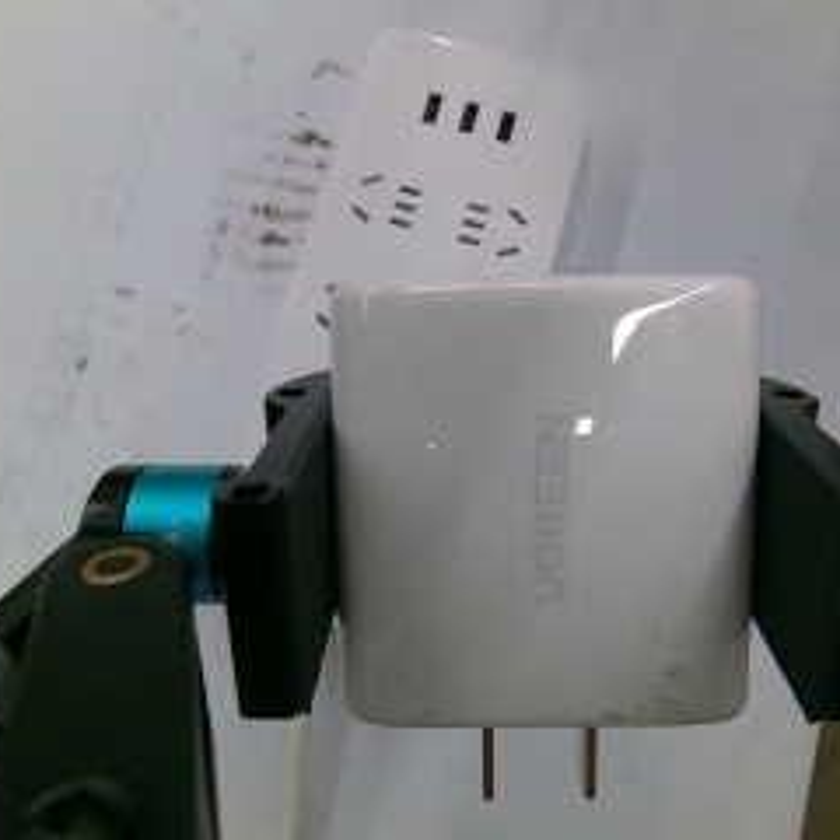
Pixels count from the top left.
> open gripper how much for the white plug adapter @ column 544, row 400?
2 in
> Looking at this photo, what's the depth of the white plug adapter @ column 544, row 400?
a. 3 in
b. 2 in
a
